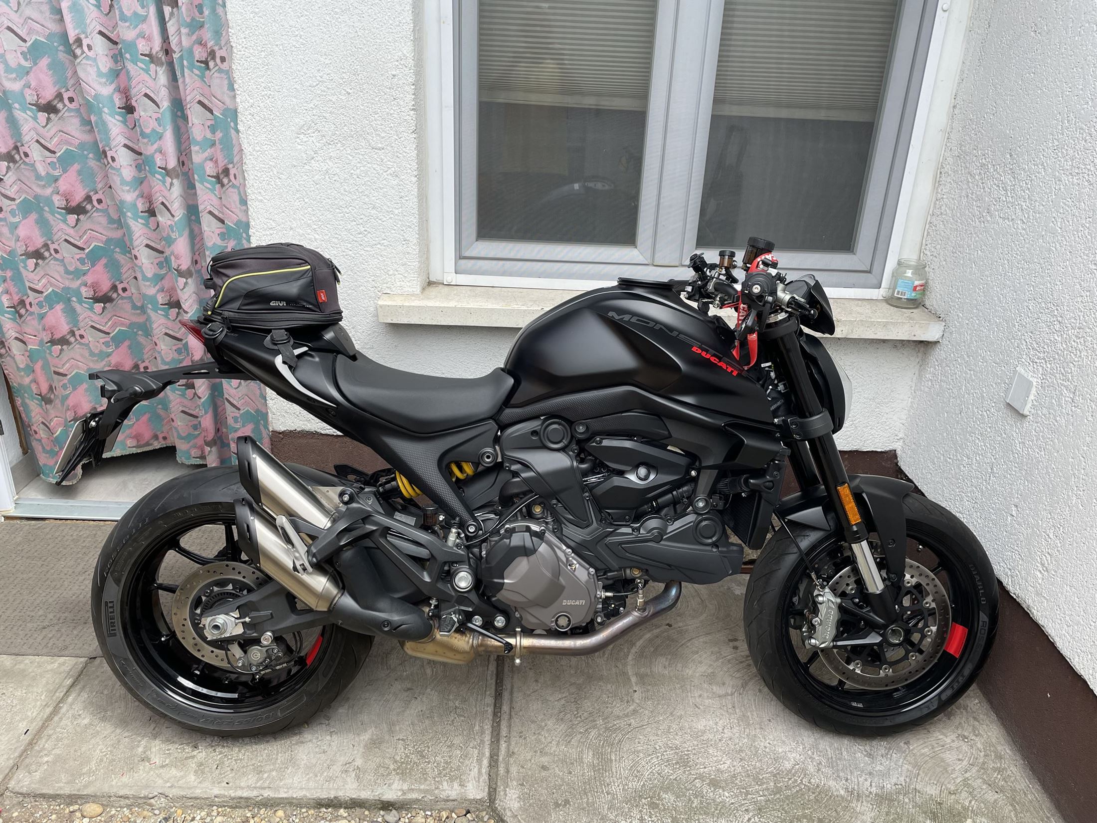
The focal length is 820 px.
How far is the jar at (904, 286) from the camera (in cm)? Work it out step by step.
Edge pixels: (906, 258), (906, 308)
Actual span ≈ 15.4 cm
Apparent span = 308 − 258 = 50 px
Depth = focal length × actual span ÷ apparent span = 820 × 15.4 ÷ 50 = 252.6 cm
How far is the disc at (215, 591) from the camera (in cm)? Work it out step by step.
Edge pixels: (227, 561), (228, 670)
Actual span ≈ 23.6 cm
Apparent span = √((228 − 227)² + (670 − 561)²) = 109 px
Depth = focal length × actual span ÷ apparent span = 820 × 23.6 ÷ 109 = 177.5 cm
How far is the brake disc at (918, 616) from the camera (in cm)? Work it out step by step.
Edge pixels: (821, 651), (943, 650)
Actual span ≈ 28.6 cm
Apparent span = √((943 − 821)² + (651 − 650)²) = 122 px
Depth = focal length × actual span ÷ apparent span = 820 × 28.6 ÷ 122 = 192.2 cm
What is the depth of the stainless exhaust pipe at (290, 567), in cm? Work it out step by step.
Edge pixels: (234, 502), (338, 597)
Actual span ≈ 29.0 cm
Apparent span = √((338 − 234)² + (597 − 502)²) = 141 px
Depth = focal length × actual span ÷ apparent span = 820 × 29.0 ÷ 141 = 168.7 cm
